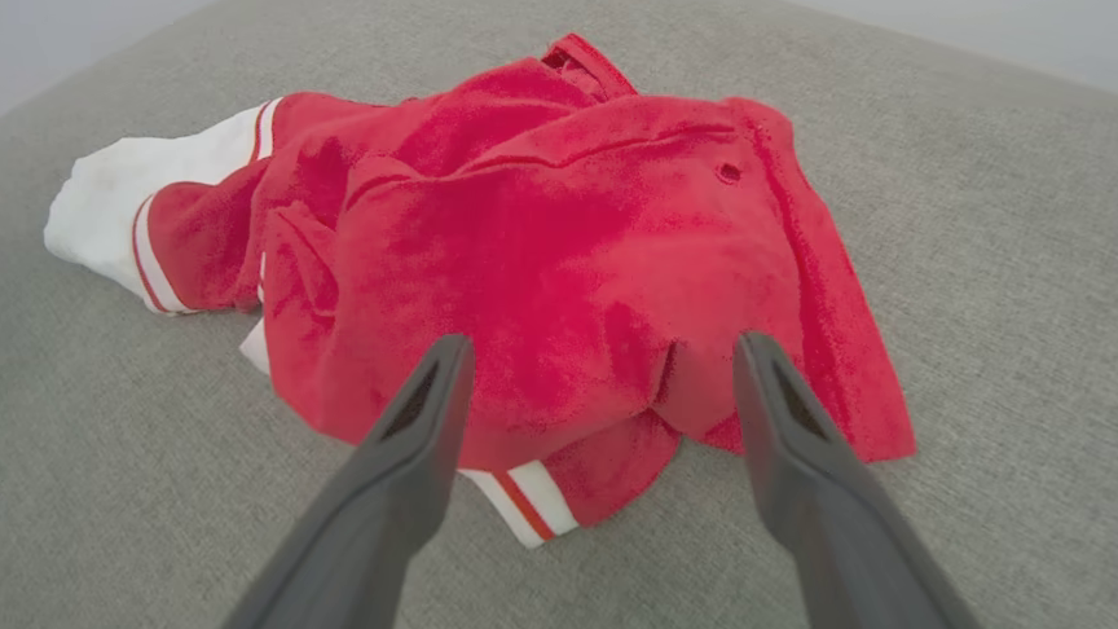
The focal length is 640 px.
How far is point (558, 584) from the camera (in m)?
0.177
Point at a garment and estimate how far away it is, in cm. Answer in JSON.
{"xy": [579, 220], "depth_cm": 17.2}
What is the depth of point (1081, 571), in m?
0.159
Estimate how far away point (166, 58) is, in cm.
43.0
